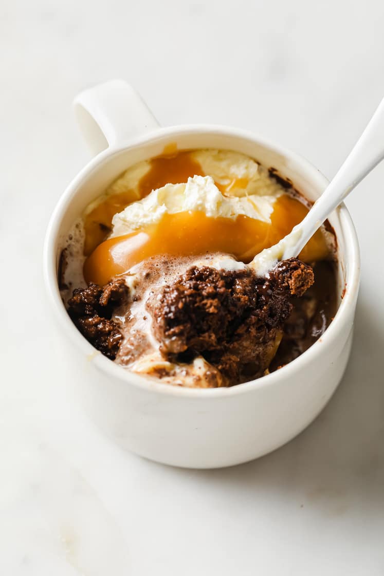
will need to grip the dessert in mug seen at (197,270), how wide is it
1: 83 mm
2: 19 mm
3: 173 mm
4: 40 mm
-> 1: 83 mm
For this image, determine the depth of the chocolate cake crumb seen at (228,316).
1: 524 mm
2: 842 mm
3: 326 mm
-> 3: 326 mm
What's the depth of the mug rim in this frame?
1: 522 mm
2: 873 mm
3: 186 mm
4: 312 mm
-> 4: 312 mm
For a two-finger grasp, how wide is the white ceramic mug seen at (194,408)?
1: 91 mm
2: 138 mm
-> 1: 91 mm
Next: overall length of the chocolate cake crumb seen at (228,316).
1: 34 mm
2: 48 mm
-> 2: 48 mm
